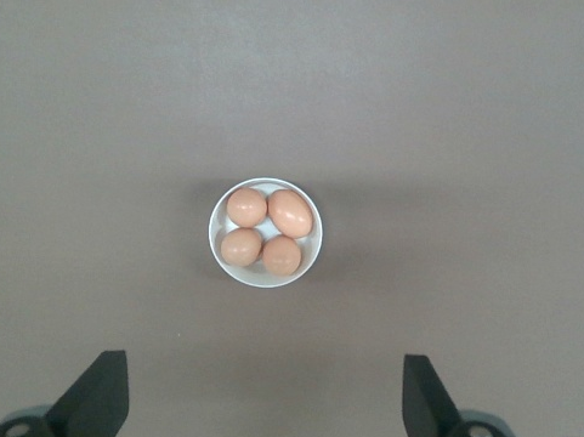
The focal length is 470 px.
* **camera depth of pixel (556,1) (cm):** 48.7
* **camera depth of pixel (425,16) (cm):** 49.1
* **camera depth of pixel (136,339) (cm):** 57.2
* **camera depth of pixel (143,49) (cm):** 49.7
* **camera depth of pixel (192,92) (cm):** 50.7
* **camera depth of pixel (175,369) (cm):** 58.1
